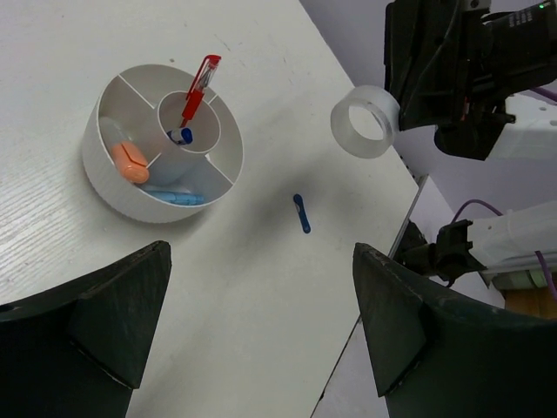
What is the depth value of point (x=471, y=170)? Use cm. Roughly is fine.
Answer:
Point (x=471, y=170) sits about 80 centimeters away.
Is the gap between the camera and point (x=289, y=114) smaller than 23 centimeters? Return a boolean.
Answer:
false
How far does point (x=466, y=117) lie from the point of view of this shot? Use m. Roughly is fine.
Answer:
Roughly 0.36 meters.
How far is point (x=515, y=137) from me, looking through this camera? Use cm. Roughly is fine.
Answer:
It's roughly 37 centimeters from the lens.
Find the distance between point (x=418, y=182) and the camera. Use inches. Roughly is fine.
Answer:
It's 34 inches away.
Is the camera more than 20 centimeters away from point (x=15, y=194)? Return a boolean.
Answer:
true
